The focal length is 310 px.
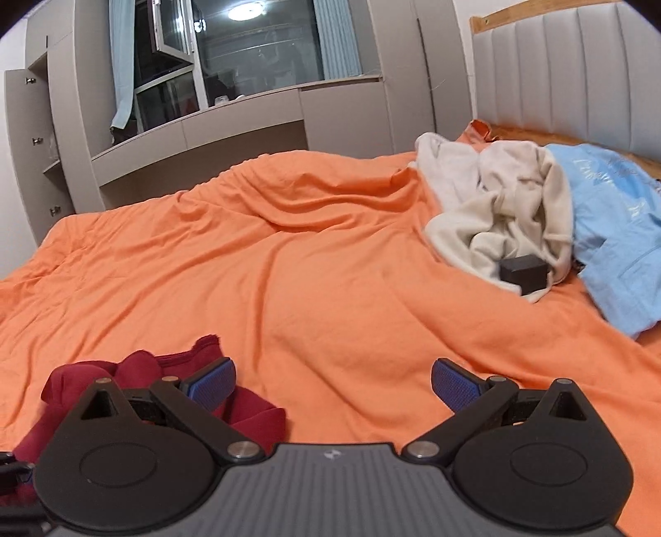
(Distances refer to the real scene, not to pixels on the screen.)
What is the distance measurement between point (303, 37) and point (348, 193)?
7.460 ft

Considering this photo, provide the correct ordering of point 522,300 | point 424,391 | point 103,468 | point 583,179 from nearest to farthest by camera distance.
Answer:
point 103,468
point 424,391
point 522,300
point 583,179

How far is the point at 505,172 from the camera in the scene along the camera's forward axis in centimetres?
47.0

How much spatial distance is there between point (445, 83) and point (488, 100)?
63.7cm

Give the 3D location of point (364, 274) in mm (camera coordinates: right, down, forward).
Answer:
(38, -16, 394)

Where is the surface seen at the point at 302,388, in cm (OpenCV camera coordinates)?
(-3.3, 10.3, 30.1)

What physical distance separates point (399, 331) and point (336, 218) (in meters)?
0.406

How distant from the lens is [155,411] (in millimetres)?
77

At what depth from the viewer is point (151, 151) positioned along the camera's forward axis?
4.750 feet

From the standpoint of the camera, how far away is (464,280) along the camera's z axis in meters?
0.333

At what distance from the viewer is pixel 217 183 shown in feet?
2.675

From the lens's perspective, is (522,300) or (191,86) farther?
(191,86)

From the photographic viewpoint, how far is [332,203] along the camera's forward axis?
685 mm

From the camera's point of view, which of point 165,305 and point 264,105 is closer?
point 165,305

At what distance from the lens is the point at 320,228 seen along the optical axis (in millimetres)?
666

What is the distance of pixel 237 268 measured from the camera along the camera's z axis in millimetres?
554

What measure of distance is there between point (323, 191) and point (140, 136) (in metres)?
1.480

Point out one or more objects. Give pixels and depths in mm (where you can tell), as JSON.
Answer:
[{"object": "small black box", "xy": [523, 271], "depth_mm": 351}, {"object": "light blue garment", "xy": [612, 215]}, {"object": "grey padded headboard", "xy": [558, 83], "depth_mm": 581}]
